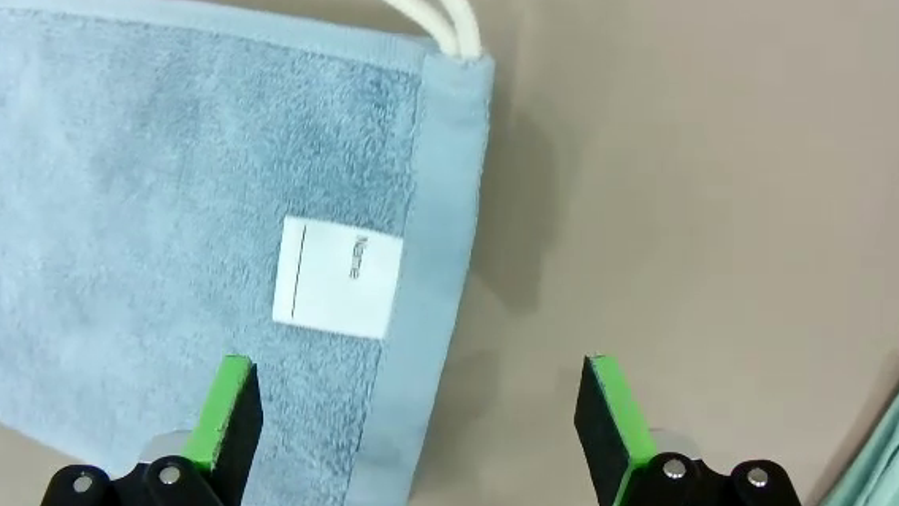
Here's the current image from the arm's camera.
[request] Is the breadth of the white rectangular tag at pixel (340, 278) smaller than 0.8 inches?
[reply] No
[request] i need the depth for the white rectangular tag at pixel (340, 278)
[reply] ~6.5 inches
